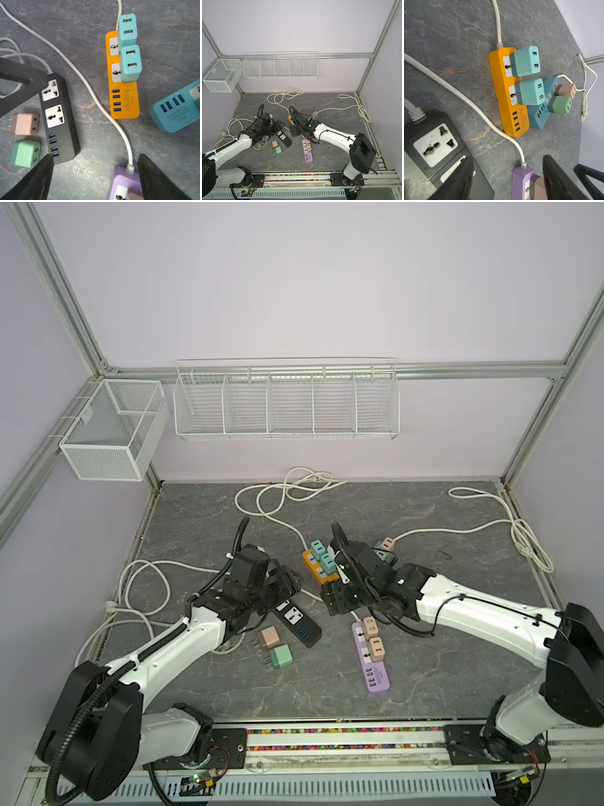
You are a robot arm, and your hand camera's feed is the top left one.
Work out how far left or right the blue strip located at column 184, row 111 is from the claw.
Right 14 centimetres.
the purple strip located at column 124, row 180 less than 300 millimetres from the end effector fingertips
Yes.
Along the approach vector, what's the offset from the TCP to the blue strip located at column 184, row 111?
About 9 centimetres.
